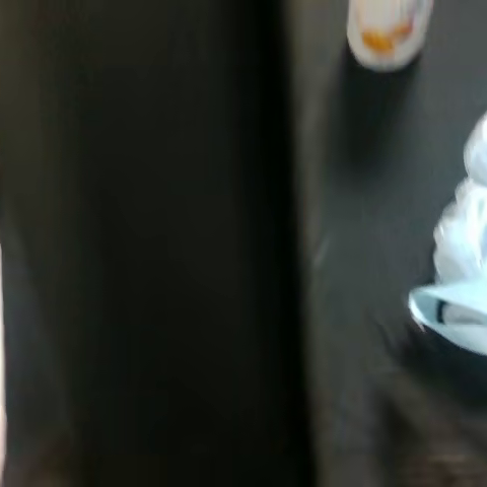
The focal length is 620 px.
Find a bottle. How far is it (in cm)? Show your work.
Location: (387, 29)
Opposite edges: (347, 35), (425, 35)
Size in pixels = 425 - 347 = 78 px
Physical size ~ 4.9 cm
Distance = focal length * physical size / size in pixels = 620 * 4.9 / 78 = 38.9 cm
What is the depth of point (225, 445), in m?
0.373
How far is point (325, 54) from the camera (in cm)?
42.7
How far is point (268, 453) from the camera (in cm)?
37.0
